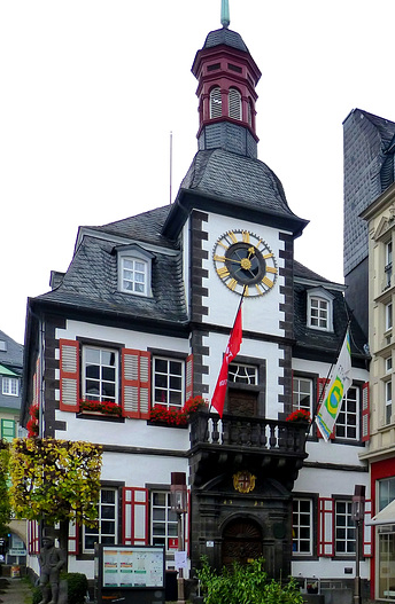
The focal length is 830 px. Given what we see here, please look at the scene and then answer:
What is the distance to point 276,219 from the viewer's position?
25491 mm

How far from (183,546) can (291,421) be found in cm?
452

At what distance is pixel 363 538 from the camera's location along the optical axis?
2505 cm

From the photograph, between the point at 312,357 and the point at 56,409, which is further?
the point at 312,357

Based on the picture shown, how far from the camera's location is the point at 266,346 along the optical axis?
24.4 metres

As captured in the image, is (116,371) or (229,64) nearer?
(116,371)

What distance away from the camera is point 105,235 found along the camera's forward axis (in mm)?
24709

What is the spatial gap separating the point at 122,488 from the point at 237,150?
38.8 feet

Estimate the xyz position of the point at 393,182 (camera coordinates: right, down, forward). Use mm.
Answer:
(6028, -3678, 25639)

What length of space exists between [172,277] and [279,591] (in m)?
13.1

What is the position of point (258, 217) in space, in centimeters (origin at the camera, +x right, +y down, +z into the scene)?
(186, -258, 2524)

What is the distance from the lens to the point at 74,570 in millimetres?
20863

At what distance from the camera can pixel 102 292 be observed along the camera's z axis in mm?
23353

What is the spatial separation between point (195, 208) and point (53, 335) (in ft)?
18.8

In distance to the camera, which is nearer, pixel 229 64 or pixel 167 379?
pixel 167 379

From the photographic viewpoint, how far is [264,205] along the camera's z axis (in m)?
25.6

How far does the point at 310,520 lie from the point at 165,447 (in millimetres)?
5134

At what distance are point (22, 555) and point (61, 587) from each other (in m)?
31.2

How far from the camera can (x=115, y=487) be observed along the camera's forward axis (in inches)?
866

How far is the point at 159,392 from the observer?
76.8 ft

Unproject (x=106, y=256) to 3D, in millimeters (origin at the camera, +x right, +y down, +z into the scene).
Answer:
(-2672, -1345, 24347)
